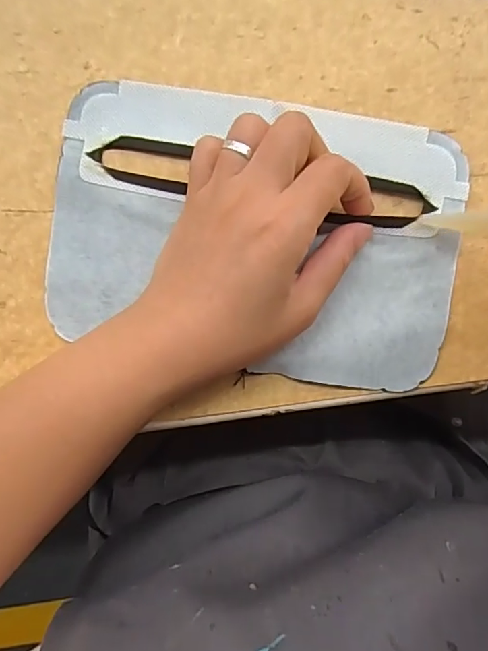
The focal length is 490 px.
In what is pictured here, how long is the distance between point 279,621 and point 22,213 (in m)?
0.21

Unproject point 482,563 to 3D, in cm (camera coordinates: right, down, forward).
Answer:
(10.0, 9.9, 20.5)

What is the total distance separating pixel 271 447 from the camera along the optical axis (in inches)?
12.84

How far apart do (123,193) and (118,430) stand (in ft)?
0.38

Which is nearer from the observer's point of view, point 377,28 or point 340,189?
point 340,189

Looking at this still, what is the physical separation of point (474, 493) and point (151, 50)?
34.5cm

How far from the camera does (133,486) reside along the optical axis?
361 millimetres

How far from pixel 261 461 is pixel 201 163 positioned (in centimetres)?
19.7

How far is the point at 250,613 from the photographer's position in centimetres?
15.7

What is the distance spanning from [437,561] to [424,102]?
20.9cm

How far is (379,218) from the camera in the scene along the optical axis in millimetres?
240

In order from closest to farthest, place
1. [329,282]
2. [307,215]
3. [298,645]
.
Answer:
[298,645] < [307,215] < [329,282]

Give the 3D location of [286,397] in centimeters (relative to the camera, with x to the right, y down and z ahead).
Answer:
(2.2, 3.6, 24.8)

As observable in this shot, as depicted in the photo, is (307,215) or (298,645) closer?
(298,645)

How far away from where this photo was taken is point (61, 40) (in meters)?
0.24

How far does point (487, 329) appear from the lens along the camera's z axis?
0.808 ft

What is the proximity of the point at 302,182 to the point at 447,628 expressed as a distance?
17.5 cm

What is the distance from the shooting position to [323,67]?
23.9 centimetres

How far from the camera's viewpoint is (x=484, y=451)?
1.290ft

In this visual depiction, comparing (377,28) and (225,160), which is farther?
(377,28)

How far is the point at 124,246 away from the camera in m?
0.24

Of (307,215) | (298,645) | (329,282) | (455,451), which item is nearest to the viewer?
(298,645)

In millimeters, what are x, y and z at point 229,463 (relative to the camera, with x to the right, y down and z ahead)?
(-10, 92, 329)
